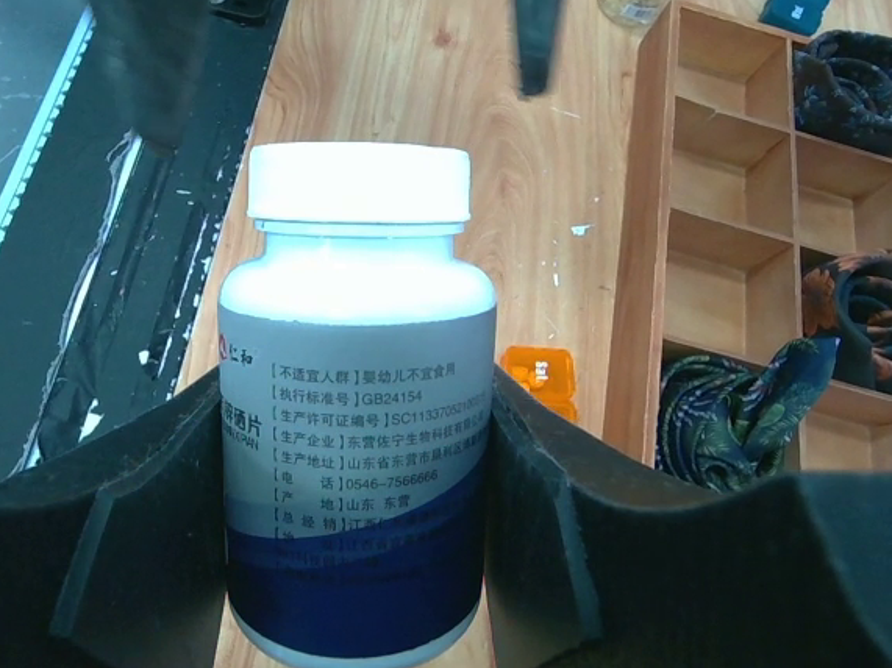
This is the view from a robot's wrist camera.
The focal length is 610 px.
**How wide should I open the fingers to get around the white cap? I need it in centimeters. A rough figure will do.**
1cm

**what length is the white cap
I need it in centimeters. A rough figure will do.**
4cm

**If you measured straight from the white cap near (x=303, y=181) to the wooden tray near (x=741, y=200) with a ruler, what would you get? I need it in centimeters. A rough figure will do.**
43cm

**Find the distance between the small white-capped bottle near (x=358, y=330) and the camera. I need it in centimeters. A rough figure will do.**
9cm

